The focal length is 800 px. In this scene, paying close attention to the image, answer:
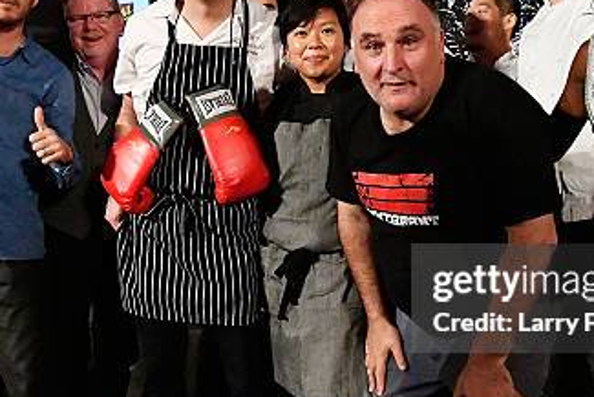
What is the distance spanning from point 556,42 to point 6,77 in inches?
64.1

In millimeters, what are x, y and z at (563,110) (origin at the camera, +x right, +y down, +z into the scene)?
(653, -215, 1953)

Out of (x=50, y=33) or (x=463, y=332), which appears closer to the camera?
(x=463, y=332)

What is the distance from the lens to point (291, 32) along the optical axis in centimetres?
223

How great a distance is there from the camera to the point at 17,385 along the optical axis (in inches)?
89.4

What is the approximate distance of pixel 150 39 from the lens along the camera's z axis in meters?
2.30

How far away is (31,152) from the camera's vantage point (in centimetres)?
229

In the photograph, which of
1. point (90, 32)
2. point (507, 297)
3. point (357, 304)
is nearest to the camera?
point (507, 297)

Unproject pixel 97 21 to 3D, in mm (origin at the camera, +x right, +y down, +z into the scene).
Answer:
(-685, -611, 2764)

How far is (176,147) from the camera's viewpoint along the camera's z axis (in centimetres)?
224

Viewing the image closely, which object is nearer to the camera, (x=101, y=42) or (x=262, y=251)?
(x=262, y=251)

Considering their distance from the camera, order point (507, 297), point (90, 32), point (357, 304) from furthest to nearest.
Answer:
1. point (90, 32)
2. point (357, 304)
3. point (507, 297)

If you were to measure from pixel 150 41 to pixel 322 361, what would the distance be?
3.34ft

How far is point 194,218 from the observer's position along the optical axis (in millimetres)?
2258

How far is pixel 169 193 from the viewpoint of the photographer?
2273 millimetres

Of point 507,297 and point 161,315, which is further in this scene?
point 161,315

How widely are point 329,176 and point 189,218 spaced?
0.50 m

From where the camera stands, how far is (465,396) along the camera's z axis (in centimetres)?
177

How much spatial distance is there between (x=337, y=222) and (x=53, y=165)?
0.79m

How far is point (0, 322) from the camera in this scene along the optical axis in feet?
7.44

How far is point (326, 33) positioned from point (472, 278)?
810 mm

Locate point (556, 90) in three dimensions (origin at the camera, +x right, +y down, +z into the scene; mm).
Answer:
(754, -314, 2317)

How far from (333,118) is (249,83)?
423mm
